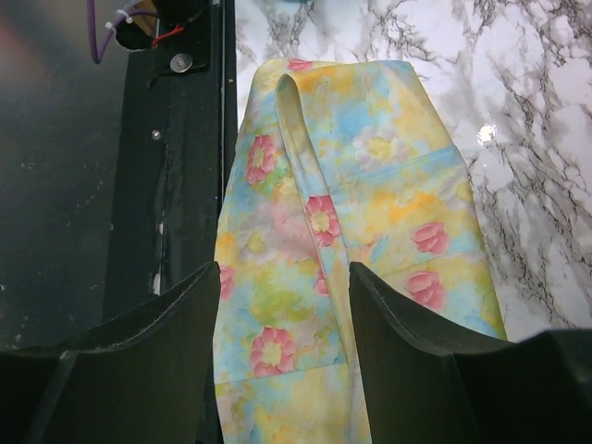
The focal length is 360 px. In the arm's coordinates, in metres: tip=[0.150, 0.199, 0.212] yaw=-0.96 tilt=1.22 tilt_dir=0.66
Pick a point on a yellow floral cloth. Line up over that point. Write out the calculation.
Yellow floral cloth: at (350, 170)
Going straight down, the gripper lands at: (322, 316)
Error right in the image ≈ 0.032 m
Error up in the image ≈ 0.123 m
Image right, in the arm's axes = (cos(yaw), sin(yaw)) = (cos(-0.96), sin(-0.96)) = (0.574, -0.819)
Image up, in the arm's axes = (-sin(yaw), cos(yaw)) = (0.819, 0.574)
Move = error right · image right + error up · image up = 0.032 · (0.574, -0.819) + 0.123 · (0.819, 0.574) = (0.119, 0.044) m
Target = tip + move = (0.150, 0.199) + (0.119, 0.044) = (0.269, 0.243) m
Length of the move = √(0.119² + 0.044²) = 0.127 m
Lined up before moving (within 0.02 m)? 0.127 ≥ 0.02, so no
